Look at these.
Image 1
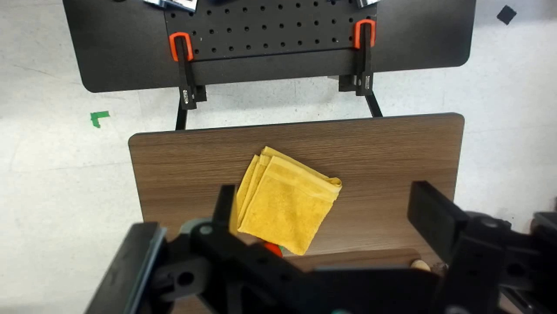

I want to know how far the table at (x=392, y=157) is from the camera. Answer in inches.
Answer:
Close to 23.4 inches.
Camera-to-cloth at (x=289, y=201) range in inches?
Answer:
Its depth is about 24.4 inches.
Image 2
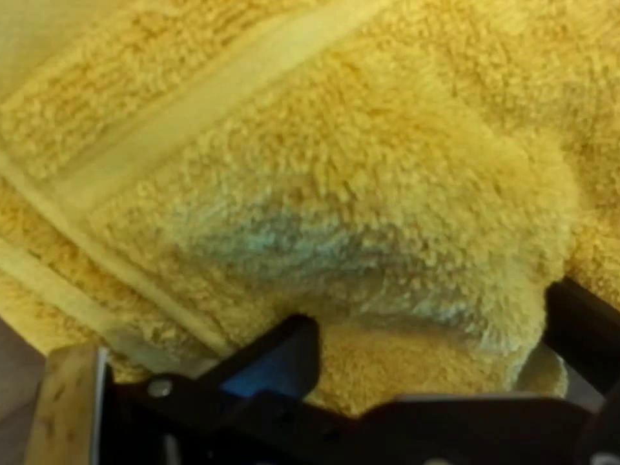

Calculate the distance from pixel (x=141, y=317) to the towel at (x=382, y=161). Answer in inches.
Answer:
About 2.9 inches.
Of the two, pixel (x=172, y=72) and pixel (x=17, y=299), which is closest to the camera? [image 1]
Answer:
Pixel (x=172, y=72) is closest.
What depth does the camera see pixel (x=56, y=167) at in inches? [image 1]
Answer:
Looks like 53.1 inches.
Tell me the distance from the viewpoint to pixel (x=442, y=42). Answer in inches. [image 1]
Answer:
I'd say 19.6 inches.
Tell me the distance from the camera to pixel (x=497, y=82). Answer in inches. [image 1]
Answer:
Estimated at 50.4 inches.
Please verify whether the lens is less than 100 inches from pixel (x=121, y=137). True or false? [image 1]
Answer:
True
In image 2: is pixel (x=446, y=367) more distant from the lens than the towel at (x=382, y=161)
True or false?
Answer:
True
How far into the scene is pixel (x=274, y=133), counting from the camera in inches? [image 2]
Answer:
The camera is 4.4 inches from pixel (x=274, y=133).
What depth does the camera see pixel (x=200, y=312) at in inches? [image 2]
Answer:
5.1 inches.
